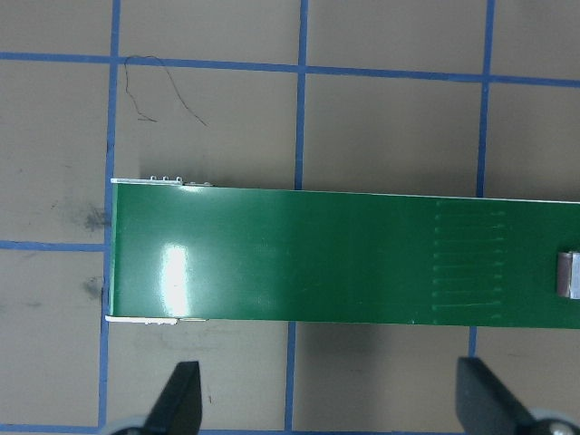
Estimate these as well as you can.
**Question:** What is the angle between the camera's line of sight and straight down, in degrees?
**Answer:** 2

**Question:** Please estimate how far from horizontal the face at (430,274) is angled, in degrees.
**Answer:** 1

